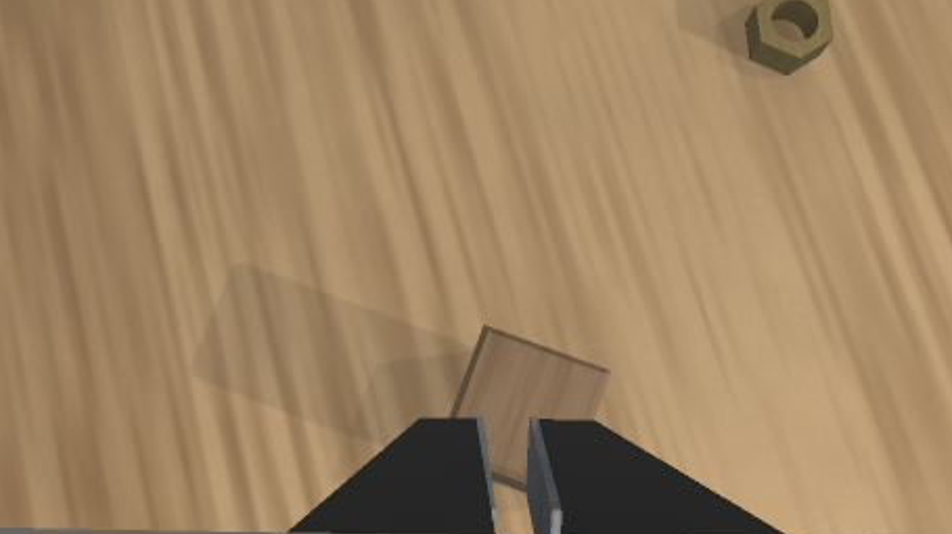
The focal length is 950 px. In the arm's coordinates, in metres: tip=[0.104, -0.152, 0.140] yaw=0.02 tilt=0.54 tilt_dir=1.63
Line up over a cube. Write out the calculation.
Cube: pixel (519, 392)
Spot straight below the gripper: (481, 488)
Error right in the picture ≈ 0.006 m
Error up in the picture ≈ 0.017 m
Picture right, in the arm's axes = (cos(yaw), sin(yaw)) = (cos(0.02), sin(0.02)) = (1.000, 0.020)
Picture up, in the arm's axes = (-sin(yaw), cos(yaw)) = (-0.020, 1.000)
Move = error right × picture right + error up × picture up = 0.006 × (1.000, 0.020) + 0.017 × (-0.020, 1.000) = (0.006, 0.017) m
New position = tip + move = (0.104, -0.152) + (0.006, 0.017) = (0.110, -0.135) m
Length of the move = √(0.006² + 0.017²) = 0.018 m
Already lined up (within 0.02 m)? 0.018 < 0.02, so yes
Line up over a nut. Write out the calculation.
Nut: pixel (794, 11)
Spot straight below the gripper: (481, 488)
Error right in the picture ≈ 0.070 m
Error up in the picture ≈ 0.109 m
Picture right, in the arm's axes = (cos(yaw), sin(yaw)) = (cos(0.02), sin(0.02)) = (1.000, 0.020)
Picture up, in the arm's axes = (-sin(yaw), cos(yaw)) = (-0.020, 1.000)
Move = error right × picture right + error up × picture up = 0.070 × (1.000, 0.020) + 0.109 × (-0.020, 1.000) = (0.068, 0.110) m
New position = tip + move = (0.104, -0.152) + (0.068, 0.110) = (0.172, -0.042) m
Length of the move = √(0.068² + 0.110²) = 0.129 m
Already lined up (within 0.02 m)? 0.129 ≥ 0.02, so no
